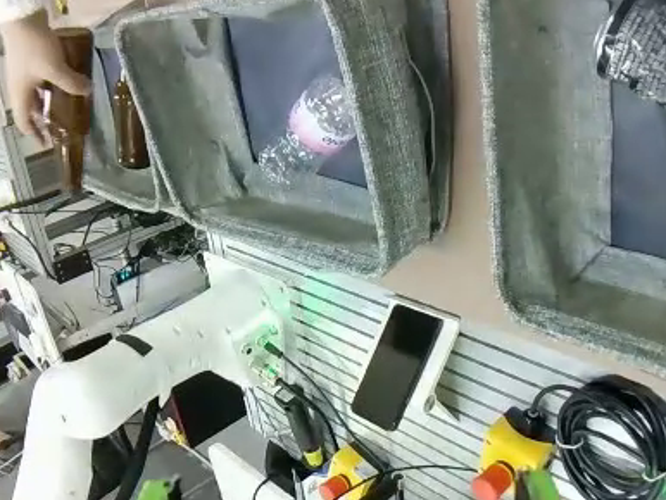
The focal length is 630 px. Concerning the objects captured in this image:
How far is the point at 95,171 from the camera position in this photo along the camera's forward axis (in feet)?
2.92

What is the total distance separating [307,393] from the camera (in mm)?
1029

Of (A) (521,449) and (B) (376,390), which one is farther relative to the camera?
(B) (376,390)

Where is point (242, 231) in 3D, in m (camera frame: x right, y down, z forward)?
(-0.085, -0.018, 0.583)

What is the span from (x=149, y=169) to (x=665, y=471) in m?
0.76

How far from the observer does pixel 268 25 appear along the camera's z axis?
0.56m

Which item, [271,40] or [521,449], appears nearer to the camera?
[271,40]

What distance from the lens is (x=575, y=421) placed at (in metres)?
0.61

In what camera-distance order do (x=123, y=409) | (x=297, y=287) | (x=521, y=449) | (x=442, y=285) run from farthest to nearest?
1. (x=297, y=287)
2. (x=123, y=409)
3. (x=521, y=449)
4. (x=442, y=285)

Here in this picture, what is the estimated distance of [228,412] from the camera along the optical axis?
8.093ft

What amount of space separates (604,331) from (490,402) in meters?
0.41

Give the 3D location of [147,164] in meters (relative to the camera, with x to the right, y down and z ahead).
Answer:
(-0.249, -0.118, 0.812)

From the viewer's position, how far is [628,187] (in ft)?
1.19

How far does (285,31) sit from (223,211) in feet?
0.63

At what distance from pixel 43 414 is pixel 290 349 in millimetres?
415

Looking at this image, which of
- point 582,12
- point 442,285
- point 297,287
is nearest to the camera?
point 582,12

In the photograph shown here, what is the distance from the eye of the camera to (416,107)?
42.0 centimetres

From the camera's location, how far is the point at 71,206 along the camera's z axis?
2251mm

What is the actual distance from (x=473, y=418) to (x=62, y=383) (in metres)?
0.55

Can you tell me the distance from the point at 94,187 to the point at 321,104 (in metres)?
0.49

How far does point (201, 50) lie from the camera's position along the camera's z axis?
60.2 cm

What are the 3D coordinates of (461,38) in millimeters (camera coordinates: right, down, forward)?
(90, -151, 420)

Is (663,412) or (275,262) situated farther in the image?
(275,262)
